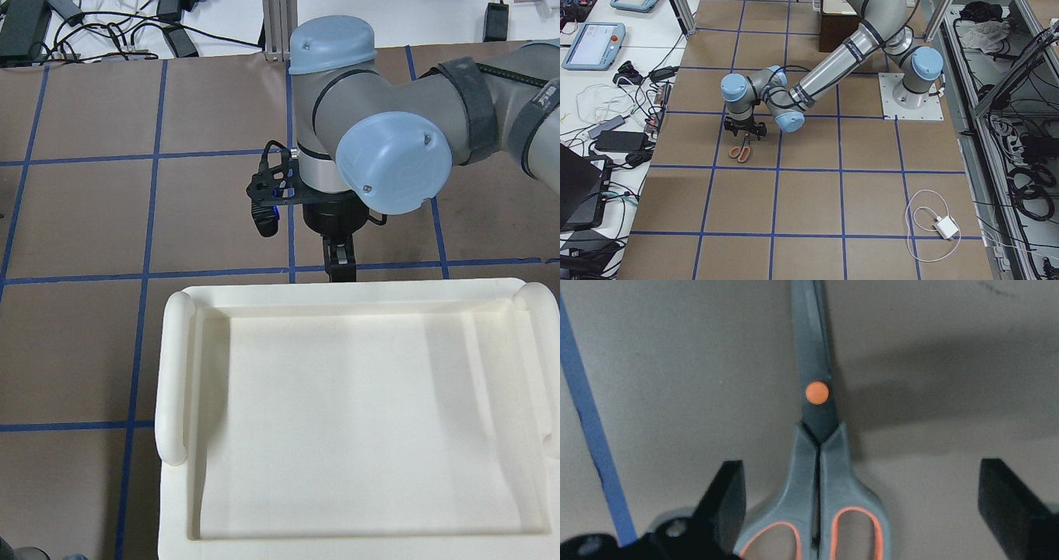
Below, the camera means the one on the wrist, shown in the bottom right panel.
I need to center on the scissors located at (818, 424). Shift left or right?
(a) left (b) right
a
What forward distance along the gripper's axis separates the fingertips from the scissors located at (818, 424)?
1.4 centimeters
